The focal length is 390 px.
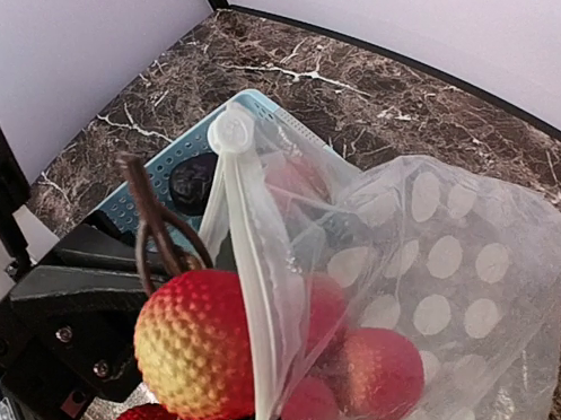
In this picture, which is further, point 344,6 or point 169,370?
point 344,6

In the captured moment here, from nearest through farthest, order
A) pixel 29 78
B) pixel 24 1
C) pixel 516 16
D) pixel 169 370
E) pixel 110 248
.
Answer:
pixel 169 370 < pixel 110 248 < pixel 516 16 < pixel 24 1 < pixel 29 78

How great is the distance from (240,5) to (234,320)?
81.8cm

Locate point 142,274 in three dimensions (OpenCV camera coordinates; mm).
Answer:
(-43, 20, 114)

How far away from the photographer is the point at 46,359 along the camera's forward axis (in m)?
0.136

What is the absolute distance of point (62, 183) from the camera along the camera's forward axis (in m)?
0.625

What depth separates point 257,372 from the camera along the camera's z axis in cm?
7.7

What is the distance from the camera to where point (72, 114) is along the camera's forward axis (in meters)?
0.701

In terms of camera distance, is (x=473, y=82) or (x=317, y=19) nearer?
(x=473, y=82)

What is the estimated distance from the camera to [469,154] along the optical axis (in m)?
0.411

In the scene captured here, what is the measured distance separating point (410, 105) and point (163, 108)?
401 millimetres

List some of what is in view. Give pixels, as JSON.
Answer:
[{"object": "whitish zipper strip", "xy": [251, 264]}, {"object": "slider", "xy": [231, 130]}]

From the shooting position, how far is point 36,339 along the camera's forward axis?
13.2cm

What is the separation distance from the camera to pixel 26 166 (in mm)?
672

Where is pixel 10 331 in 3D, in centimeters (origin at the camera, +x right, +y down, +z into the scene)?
(-10.7, 4.7, 12.2)

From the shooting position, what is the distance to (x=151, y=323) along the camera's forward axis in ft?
0.279

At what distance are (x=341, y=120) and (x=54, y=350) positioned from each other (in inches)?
17.12
